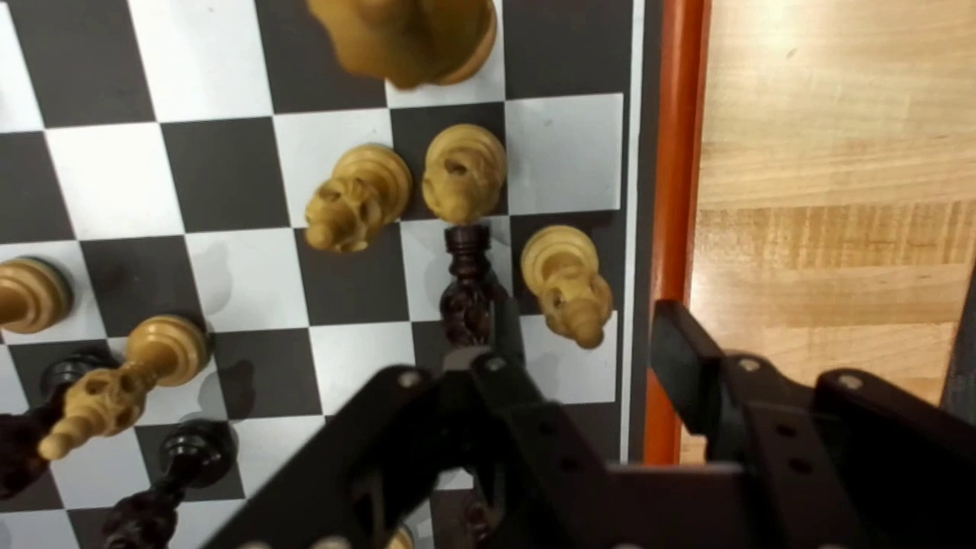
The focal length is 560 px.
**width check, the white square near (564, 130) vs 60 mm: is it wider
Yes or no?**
No.

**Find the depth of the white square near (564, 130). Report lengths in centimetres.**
19.5

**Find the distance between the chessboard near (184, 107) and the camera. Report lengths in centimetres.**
19.3

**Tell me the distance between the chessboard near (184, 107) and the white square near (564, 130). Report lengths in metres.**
0.132

